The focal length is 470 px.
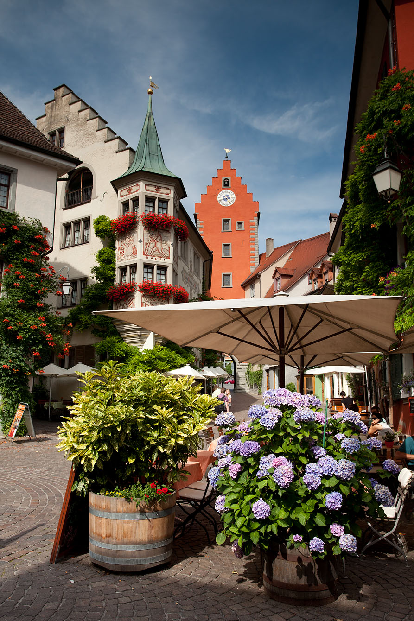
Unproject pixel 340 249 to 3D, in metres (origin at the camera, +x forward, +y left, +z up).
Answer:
(13.34, -3.77, 1.73)

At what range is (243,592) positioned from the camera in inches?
152

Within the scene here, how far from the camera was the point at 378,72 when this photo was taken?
13453mm

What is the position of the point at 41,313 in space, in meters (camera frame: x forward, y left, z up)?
(15.75, 5.52, -0.09)

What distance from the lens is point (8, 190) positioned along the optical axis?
1694 centimetres

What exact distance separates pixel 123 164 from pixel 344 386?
17.2 metres

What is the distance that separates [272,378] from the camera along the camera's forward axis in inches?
1644

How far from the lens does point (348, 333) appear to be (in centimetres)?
643

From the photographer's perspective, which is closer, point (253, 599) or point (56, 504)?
point (253, 599)

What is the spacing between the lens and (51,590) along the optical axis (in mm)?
3852

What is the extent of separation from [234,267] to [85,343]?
28.3 metres

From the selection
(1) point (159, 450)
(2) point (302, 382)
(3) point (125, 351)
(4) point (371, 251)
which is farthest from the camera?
(3) point (125, 351)

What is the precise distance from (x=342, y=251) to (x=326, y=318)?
804cm

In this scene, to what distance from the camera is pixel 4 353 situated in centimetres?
1502

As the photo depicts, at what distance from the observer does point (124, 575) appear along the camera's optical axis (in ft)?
13.8

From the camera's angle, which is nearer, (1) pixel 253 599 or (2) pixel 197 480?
(1) pixel 253 599

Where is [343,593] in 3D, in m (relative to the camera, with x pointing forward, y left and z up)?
(3.83, -1.11, -2.30)

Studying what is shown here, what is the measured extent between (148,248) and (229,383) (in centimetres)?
2837

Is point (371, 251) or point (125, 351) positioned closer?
point (371, 251)

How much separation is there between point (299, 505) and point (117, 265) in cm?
1963

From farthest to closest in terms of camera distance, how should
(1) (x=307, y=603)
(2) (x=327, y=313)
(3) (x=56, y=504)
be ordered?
(3) (x=56, y=504), (2) (x=327, y=313), (1) (x=307, y=603)

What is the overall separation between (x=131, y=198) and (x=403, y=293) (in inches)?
619

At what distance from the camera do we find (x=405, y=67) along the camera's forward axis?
9969mm
